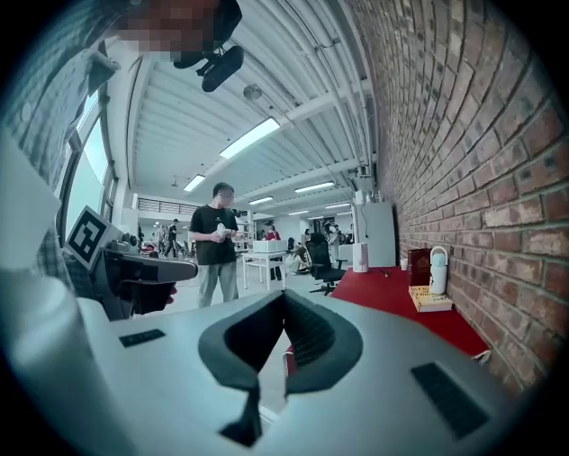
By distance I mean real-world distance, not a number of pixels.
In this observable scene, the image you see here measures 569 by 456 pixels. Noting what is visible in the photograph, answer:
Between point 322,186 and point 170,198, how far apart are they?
529.1 centimetres

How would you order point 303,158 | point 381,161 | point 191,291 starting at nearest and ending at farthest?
1. point 381,161
2. point 191,291
3. point 303,158

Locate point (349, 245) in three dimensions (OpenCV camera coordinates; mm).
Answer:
(1469, 399, 2878)

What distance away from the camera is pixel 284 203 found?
4680 millimetres

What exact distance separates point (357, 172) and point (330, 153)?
1.17m

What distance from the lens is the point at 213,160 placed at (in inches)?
107.18

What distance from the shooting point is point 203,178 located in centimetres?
280.1

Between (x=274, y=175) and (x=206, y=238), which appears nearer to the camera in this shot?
(x=206, y=238)

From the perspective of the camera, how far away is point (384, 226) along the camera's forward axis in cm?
156.7

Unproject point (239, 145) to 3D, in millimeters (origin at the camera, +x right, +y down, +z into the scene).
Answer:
(-690, -1278, 1852)

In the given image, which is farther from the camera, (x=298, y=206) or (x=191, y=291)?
(x=298, y=206)

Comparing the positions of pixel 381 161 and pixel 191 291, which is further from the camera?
pixel 191 291

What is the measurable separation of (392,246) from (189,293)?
356.6 cm

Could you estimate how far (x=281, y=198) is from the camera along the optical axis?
4.64 meters

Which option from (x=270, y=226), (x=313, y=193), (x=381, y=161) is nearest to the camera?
(x=381, y=161)

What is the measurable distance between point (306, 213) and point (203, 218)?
4013 mm

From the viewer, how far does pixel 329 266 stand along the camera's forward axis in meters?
2.43

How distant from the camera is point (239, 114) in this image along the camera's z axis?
1.62 meters

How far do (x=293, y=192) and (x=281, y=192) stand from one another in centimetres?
39.9

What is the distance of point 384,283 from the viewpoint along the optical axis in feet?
2.49

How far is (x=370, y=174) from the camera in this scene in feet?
9.20

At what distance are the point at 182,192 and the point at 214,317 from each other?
5409mm

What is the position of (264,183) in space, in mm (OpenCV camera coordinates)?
(-660, -1454, 4264)
